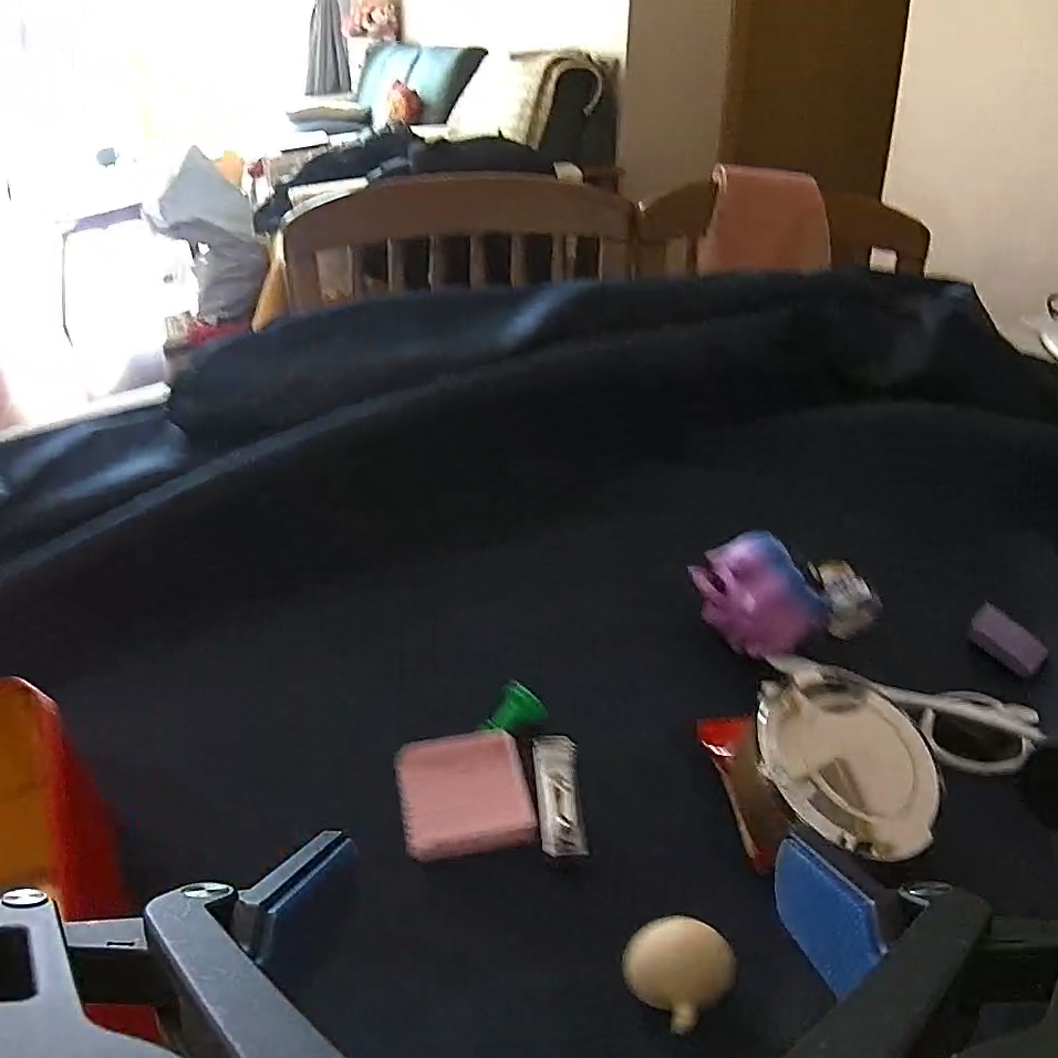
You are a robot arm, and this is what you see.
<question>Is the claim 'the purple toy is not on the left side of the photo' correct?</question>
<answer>yes</answer>
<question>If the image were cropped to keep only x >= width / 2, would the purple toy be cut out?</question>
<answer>no</answer>
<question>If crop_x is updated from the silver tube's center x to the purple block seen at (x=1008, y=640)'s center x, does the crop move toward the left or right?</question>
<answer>right</answer>
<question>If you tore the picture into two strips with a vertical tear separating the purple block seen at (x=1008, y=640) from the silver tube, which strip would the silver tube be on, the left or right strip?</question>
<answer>left</answer>
